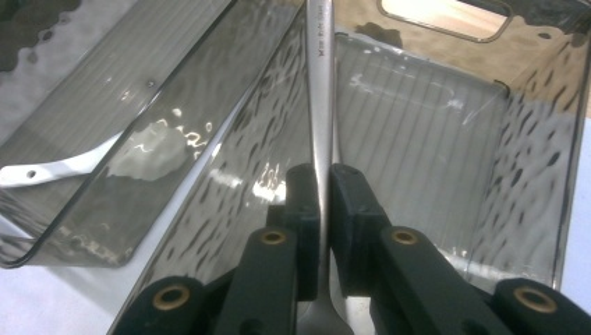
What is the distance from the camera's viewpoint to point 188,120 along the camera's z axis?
192 millimetres

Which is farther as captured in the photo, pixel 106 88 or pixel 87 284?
pixel 106 88

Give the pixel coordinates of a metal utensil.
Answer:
[321, 105]

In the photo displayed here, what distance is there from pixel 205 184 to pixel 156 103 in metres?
0.054

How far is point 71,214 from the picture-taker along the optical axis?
14.2 cm

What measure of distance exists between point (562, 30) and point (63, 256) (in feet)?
1.018

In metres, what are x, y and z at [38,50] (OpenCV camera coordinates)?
(-0.199, -0.090, 0.233)

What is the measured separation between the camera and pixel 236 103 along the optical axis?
0.237 meters

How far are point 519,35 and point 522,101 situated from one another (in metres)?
0.043

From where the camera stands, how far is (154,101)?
0.158 metres

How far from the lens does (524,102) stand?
20.3 cm

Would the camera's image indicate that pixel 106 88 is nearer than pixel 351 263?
No

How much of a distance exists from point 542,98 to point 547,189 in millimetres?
71

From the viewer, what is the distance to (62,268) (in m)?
0.205

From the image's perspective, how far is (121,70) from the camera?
259 mm

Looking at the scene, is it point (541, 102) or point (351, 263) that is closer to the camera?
point (351, 263)

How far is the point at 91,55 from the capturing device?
0.266 meters

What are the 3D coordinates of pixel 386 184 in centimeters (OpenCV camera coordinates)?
(6.5, 1.2, 21.4)
